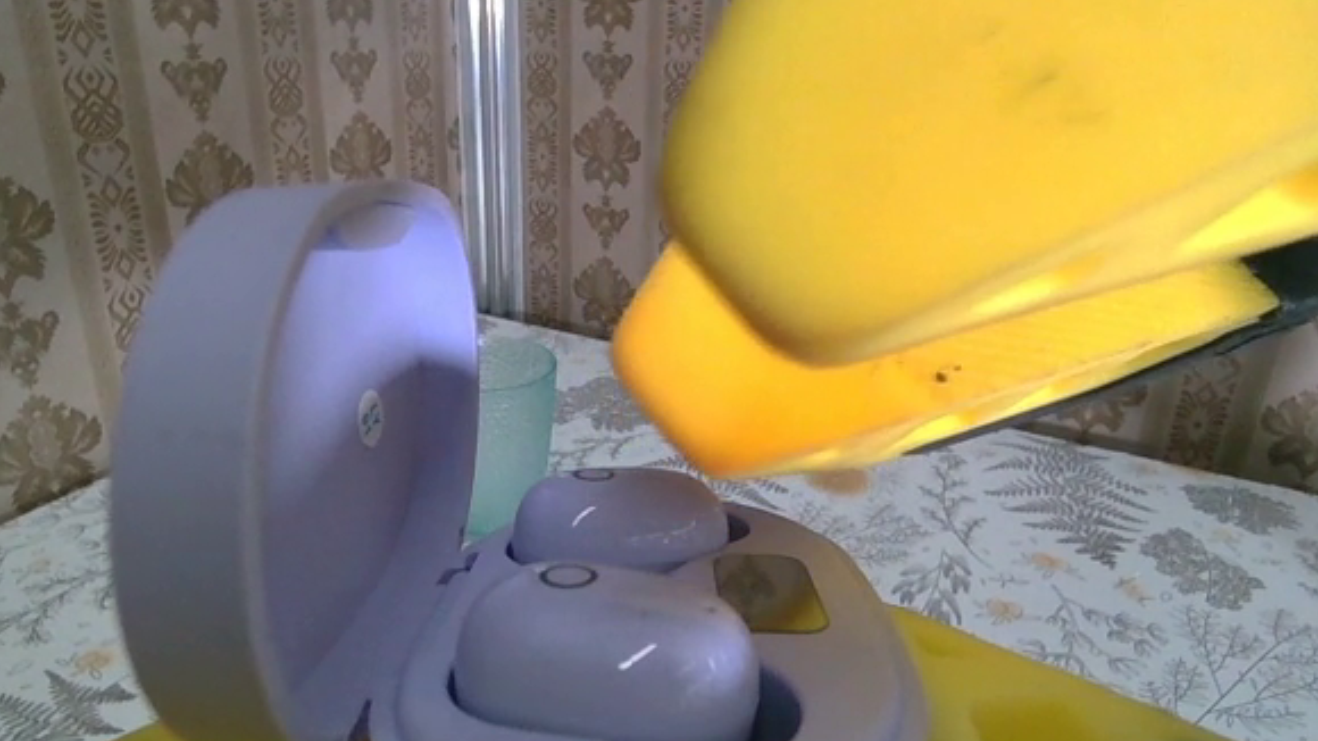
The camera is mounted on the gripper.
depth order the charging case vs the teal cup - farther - the teal cup
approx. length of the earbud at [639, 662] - 2.0 cm
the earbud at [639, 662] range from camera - 5.7 cm
